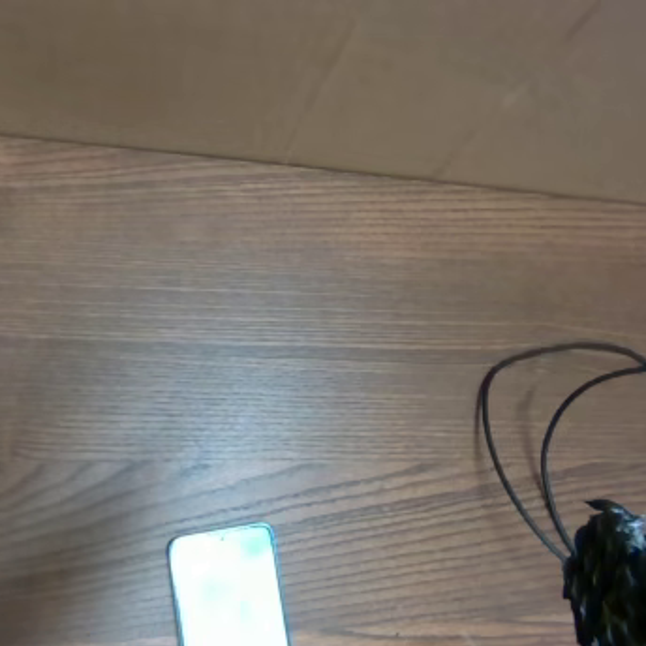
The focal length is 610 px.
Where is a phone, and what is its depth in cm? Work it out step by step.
Position in the image: (233, 639)
Opposite edges: (177, 613), (281, 598)
Size in the image = sqrt((281 - 177)**2 + (613 - 598)**2) = 105 px
Real size ~ 7.4 cm
Depth = focal length * real size / size in the image = 610 * 7.4 / 105 = 43.0 cm
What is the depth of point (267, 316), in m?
0.49
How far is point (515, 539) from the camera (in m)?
0.49
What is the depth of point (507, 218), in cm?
57.4
